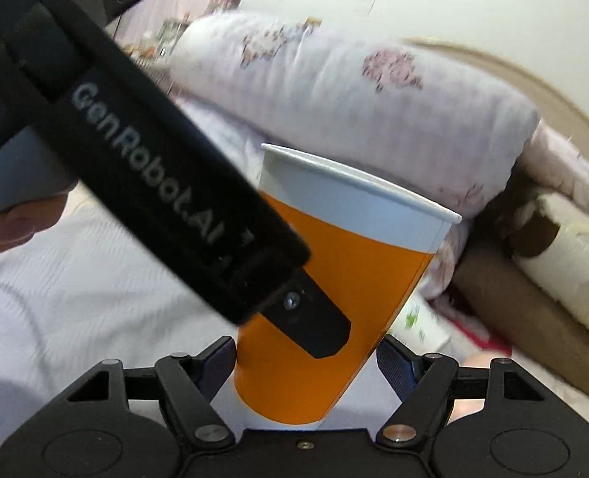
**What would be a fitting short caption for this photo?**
Gripper around a tilted two-tone cup

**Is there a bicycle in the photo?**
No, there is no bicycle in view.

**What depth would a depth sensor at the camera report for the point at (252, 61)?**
It's about 44.7 cm away.

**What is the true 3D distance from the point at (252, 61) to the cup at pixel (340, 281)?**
It comes to 47.0 cm.

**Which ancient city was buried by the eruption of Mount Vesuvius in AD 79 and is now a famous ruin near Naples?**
Pompeii

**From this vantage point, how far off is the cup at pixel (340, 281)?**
Close to 9.2 cm.

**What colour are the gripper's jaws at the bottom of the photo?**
The gripper's jaws are black.

